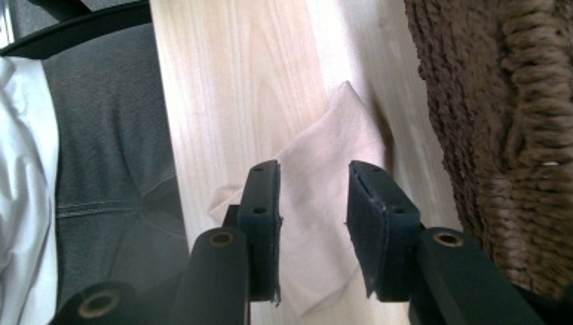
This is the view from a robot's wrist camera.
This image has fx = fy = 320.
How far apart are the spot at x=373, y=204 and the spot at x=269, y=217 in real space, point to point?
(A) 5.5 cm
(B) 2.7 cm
(B)
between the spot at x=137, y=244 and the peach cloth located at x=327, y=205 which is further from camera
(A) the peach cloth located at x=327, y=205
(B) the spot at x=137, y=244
(B)
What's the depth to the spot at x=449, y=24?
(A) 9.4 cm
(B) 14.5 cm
(B)
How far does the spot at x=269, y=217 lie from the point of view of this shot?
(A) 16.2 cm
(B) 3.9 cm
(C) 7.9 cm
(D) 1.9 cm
(C)
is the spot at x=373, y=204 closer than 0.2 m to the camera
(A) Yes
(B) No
(A)
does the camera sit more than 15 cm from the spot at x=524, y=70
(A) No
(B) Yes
(A)
